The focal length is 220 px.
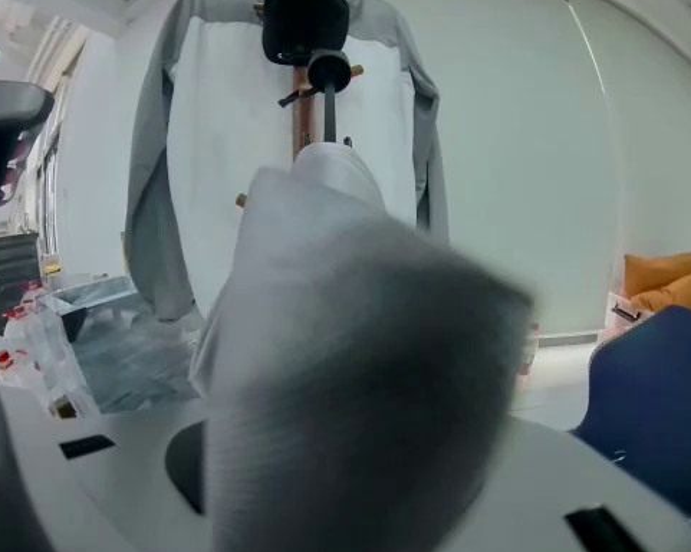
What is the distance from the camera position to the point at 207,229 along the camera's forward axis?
0.912ft

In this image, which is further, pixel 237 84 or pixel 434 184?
pixel 434 184

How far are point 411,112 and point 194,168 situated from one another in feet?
1.16

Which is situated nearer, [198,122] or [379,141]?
[198,122]

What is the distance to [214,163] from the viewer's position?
26.5 cm

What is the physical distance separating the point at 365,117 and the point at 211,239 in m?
0.31

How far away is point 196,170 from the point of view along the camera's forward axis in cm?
24.7

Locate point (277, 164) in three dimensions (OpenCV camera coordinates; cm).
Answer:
(-10.5, -17.6, 30.8)

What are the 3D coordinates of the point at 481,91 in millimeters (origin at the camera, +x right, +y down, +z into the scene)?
(455, -592, 514)

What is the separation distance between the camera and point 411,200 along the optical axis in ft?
1.19

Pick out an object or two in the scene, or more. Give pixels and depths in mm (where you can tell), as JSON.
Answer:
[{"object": "umbrella", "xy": [341, 378]}, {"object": "handle", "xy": [329, 72]}, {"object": "rack", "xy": [300, 118], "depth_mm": 264}]

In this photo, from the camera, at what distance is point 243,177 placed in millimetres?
292

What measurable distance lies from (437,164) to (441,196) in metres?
0.06

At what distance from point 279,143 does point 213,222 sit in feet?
0.53

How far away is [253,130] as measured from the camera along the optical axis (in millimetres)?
281

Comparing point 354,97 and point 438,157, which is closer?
point 354,97

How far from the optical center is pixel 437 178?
0.36 m

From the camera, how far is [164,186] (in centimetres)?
22.9
